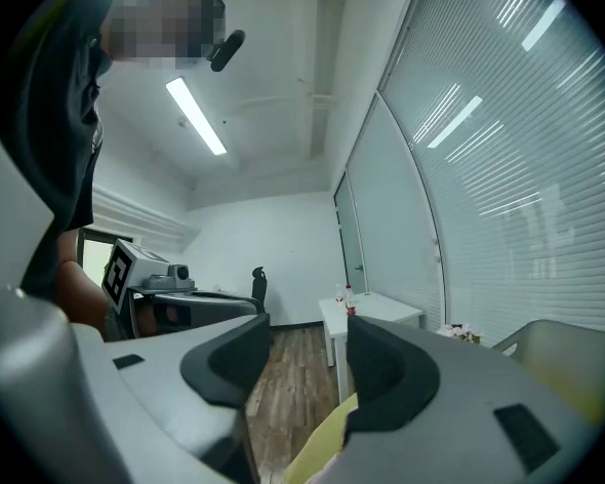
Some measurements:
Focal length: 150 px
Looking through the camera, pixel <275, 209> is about 2.9 m away.
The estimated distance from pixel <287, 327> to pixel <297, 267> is 1.1 m.
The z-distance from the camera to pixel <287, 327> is 2.6 m.
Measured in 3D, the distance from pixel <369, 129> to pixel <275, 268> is 2.4 m.
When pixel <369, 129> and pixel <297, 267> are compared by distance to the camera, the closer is pixel <369, 129>.
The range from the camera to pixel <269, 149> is 2.8 m.
